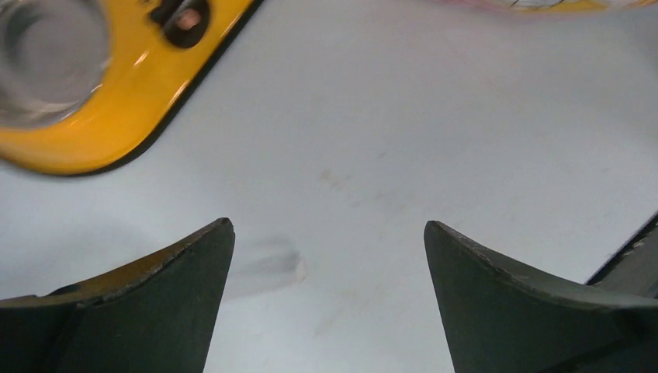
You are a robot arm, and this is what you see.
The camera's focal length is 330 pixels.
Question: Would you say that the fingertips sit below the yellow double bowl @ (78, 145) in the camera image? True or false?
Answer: true

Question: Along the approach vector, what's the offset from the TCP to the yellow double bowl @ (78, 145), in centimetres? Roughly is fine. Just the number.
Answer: 12

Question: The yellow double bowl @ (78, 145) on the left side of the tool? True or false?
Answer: true

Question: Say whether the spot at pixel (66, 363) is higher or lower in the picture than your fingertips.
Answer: lower

